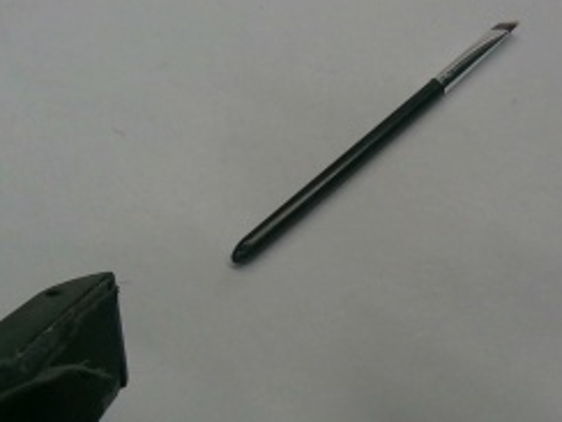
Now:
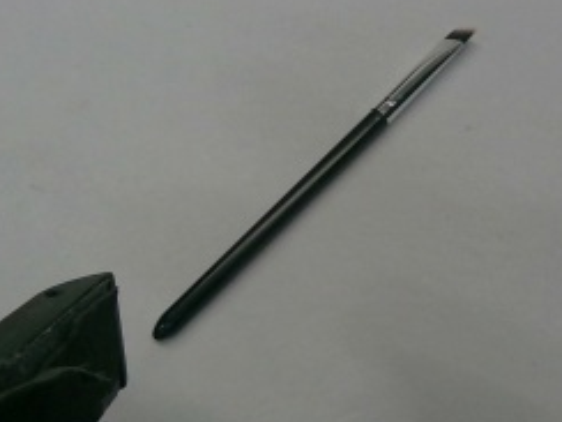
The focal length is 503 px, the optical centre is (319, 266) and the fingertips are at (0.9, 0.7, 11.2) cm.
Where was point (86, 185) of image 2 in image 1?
[165, 132]
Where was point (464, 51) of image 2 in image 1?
[509, 39]
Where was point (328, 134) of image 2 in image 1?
[390, 100]
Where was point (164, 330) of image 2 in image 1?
[240, 256]
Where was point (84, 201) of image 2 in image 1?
[163, 145]
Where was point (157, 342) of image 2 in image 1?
[234, 266]
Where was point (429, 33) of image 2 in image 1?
[478, 23]
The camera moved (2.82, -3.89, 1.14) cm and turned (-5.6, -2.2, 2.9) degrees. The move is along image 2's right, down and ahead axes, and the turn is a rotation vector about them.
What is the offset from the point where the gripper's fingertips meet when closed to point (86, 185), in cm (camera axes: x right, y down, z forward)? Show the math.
Match in image 1: (165, 132)
Lens distortion: small
With the camera's turn undone = (165, 132) rotated by (5.6, 2.2, -2.9) degrees = (174, 87)
Disparity in y = 87 - 185 = -98 px
Pixels from centre = 87 - 266 = -179 px
Depth = (focal length · move down - pixels from centre · move ahead) / disparity = (503 · (-3.89) - (-179) · 1.14) / (-98) = (-1956.67 - (-204.06)) / (-98) = -1752.61 / (-98) = 17.9 cm
Right of the camera = (x - centre x) · depth / focal length = (86 - 319) · 17.9 / 503 = -8.3 cm
Down from the camera = (y - centre y) · depth / focal length = (185 - 266) · 17.9 / 503 = -2.9 cm
From the fingertips = (right, down, depth) - fingertips = (-8.3, -2.9, 17.9) - (0.9, 0.7, 11.2) = (-9.2, -3.6, 6.7) cm
Is that point where the fingertips would close? no
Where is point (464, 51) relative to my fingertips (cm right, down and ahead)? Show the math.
Match in image 1: (509, 39)
Lens distortion: small
With the camera's turn undone = (509, 39) rotated by (5.6, 2.2, -2.9) degrees = (528, -38)
Disparity in y = -38 - 51 = -89 px
Pixels from centre = -38 - 266 = -304 px
Depth = (focal length · move down - pixels from centre · move ahead) / disparity = (503 · (-3.89) - (-304) · 1.14) / (-89) = (-1956.67 - (-346.56)) / (-89) = -1610.11 / (-89) = 18.1 cm
Right of the camera = (x - centre x) · depth / focal length = (464 - 319) · 18.1 / 503 = 5.2 cm
Down from the camera = (y - centre y) · depth / focal length = (51 - 266) · 18.1 / 503 = -7.7 cm
From the fingertips = (right, down, depth) - fingertips = (5.2, -7.7, 18.1) - (0.9, 0.7, 11.2) = (4.3, -8.4, 6.9) cm
Is that point where the fingertips would close? no
